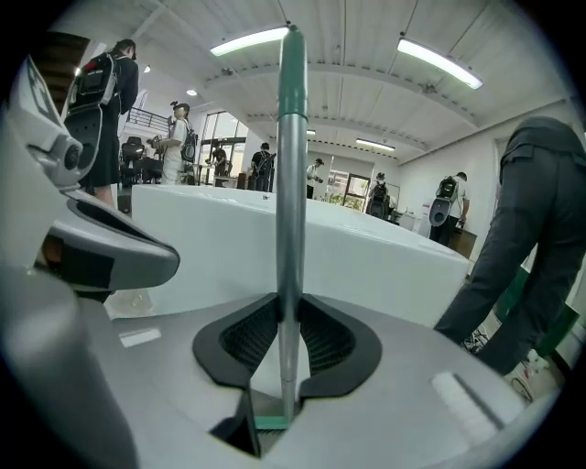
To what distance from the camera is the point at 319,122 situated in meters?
3.304

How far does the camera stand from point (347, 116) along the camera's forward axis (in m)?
2.865

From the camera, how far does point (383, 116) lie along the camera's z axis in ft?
7.767

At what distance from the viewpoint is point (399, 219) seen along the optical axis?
3584mm
